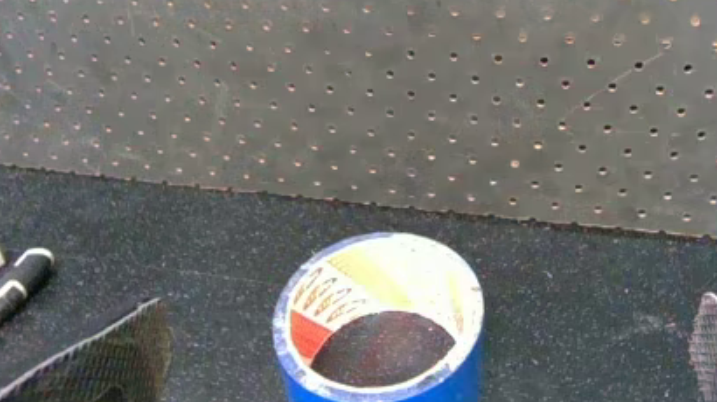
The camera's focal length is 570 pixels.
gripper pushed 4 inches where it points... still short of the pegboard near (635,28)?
yep
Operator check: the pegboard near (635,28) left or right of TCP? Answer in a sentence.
To grasp the pegboard near (635,28), the jaws have to slide right.
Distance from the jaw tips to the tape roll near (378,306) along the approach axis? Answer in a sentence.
For the fingertips to be even with the tape roll near (378,306), the arm must advance 14.7 centimetres.
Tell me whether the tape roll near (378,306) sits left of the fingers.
yep
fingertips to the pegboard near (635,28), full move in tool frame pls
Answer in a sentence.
You'd move 10.5 centimetres to the right, 2.4 centimetres down and 22.6 centimetres forward.
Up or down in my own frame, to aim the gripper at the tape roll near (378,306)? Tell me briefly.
Shift down.
